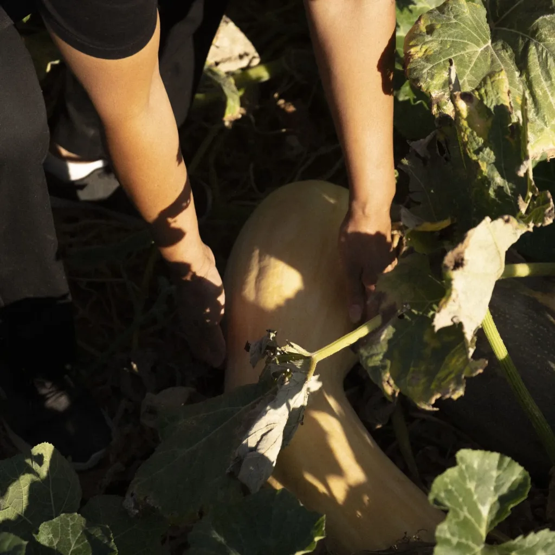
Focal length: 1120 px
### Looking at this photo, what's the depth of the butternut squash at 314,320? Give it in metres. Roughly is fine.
1.45 m

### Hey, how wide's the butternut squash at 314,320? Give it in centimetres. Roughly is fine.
17 cm

